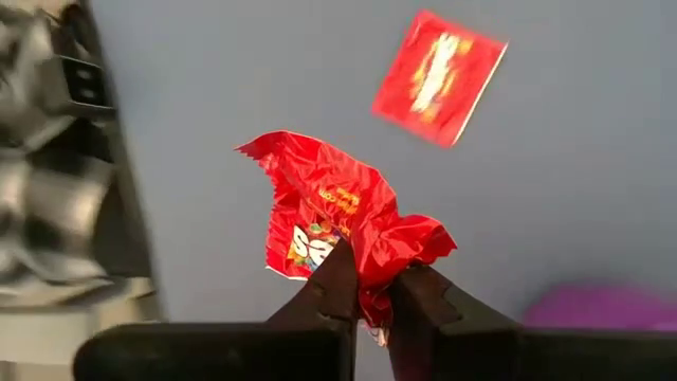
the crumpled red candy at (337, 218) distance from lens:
10.4 centimetres
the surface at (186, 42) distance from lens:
31.4 centimetres
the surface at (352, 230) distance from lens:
10.0 centimetres
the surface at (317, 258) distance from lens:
11.8 centimetres
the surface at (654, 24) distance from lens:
23.3 centimetres
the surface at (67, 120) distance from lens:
31.4 centimetres
